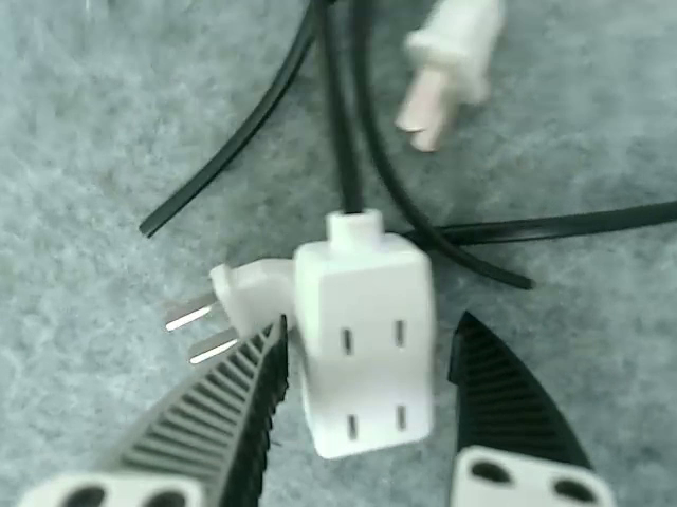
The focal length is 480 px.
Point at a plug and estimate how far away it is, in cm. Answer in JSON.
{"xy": [365, 303], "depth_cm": 10.1}
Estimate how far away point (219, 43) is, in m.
0.122
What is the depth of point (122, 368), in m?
0.137
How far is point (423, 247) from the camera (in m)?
0.125
